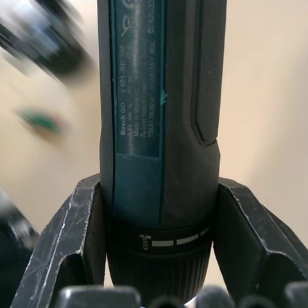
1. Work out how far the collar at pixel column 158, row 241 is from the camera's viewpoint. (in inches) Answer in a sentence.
The depth of the collar at pixel column 158, row 241 is 2.9 inches.
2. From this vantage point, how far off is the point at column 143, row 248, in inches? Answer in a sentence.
From the lens, the point at column 143, row 248 is about 2.9 inches away.
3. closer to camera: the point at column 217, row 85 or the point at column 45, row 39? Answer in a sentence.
Of the point at column 217, row 85 and the point at column 45, row 39, the one in front from the camera's view is the point at column 217, row 85.
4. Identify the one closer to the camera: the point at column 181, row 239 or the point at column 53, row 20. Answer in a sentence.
The point at column 181, row 239 and the point at column 53, row 20 differ in depth, and the closer of them is the point at column 181, row 239.
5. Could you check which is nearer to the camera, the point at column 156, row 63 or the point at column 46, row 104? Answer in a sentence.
Between the point at column 46, row 104 and the point at column 156, row 63, the nearer to the camera turns out to be the point at column 156, row 63.
